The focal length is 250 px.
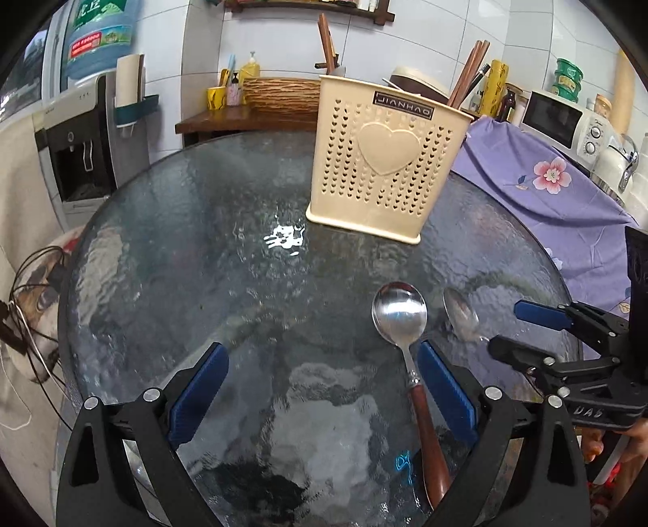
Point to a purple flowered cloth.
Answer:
(547, 178)

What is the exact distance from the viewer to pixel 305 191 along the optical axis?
32.7cm

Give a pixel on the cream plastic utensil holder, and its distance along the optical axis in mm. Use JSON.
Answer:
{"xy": [385, 162], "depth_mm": 210}

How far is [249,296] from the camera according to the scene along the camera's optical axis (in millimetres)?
191

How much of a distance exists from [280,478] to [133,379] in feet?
0.379

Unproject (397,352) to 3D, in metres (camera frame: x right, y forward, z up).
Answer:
(0.054, 0.172, -0.059)

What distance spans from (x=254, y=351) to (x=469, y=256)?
0.892ft

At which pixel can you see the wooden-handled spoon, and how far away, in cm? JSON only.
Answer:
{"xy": [409, 353], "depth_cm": 16.6}

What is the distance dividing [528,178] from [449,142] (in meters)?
0.789

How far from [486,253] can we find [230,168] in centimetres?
41.1

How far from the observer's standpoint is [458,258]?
0.272 m

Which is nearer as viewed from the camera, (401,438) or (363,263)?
(401,438)

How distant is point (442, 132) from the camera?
0.579 feet

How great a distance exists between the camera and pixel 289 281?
0.680ft

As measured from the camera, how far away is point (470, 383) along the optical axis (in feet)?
0.240

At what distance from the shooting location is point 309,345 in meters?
0.168

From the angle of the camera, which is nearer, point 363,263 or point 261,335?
point 261,335

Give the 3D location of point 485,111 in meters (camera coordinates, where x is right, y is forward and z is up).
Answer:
(0.817, 0.856, 0.812)

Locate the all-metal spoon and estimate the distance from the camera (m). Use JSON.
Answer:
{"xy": [462, 316], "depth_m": 0.195}

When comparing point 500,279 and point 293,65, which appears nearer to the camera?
point 500,279

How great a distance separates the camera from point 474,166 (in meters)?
0.689
